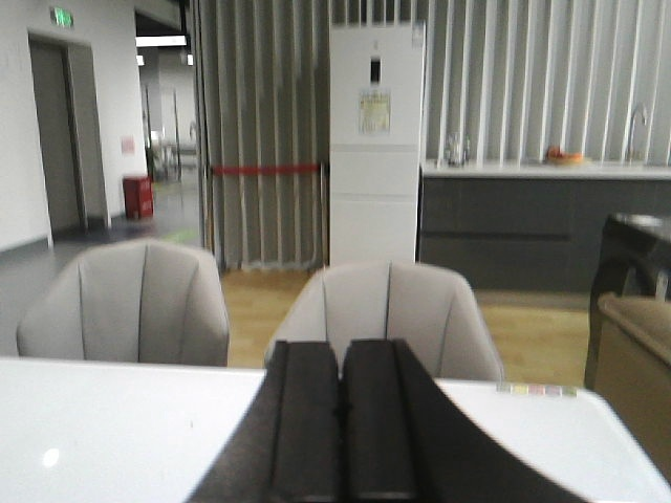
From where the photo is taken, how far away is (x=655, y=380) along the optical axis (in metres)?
1.361

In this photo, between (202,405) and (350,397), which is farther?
(202,405)

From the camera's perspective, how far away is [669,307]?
1.500m

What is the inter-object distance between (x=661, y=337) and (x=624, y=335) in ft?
0.539

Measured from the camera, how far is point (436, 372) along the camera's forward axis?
1.063 m

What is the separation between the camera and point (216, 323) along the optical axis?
3.885 ft

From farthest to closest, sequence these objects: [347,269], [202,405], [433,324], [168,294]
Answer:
[168,294]
[347,269]
[433,324]
[202,405]

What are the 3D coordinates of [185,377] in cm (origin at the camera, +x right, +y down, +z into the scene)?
(-27.2, 25.6, 96.0)

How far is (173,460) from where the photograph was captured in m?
0.729

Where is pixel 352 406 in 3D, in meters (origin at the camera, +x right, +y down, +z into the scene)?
(0.004, 0.030, 0.092)

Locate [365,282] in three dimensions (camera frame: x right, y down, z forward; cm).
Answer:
(7.4, 9.6, 114.7)

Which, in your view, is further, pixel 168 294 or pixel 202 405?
pixel 168 294

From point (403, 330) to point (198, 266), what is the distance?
52.7 centimetres

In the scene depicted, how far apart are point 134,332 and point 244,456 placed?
1333 millimetres

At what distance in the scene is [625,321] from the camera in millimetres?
1549

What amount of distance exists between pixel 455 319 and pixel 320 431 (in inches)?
40.31

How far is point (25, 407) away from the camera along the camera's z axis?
864 millimetres

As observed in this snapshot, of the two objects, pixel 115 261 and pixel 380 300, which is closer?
pixel 380 300

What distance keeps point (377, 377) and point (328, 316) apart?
103.4 centimetres

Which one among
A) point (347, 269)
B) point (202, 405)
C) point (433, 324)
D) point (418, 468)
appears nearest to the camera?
point (418, 468)

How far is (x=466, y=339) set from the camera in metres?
1.034

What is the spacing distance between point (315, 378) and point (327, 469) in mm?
24

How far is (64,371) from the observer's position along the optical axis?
3.221ft
